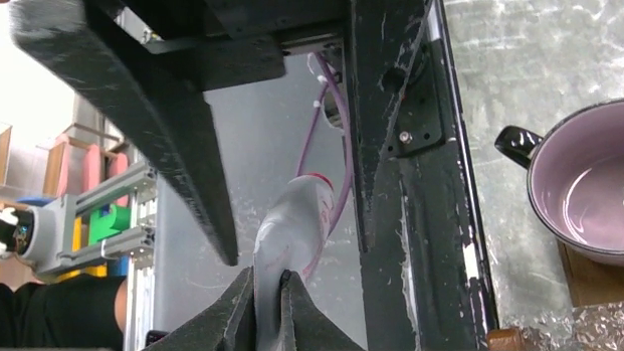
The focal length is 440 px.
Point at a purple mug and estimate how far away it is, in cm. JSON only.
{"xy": [614, 165], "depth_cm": 29.8}
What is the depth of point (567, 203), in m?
0.316
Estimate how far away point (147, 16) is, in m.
0.146
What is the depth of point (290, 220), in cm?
15.7
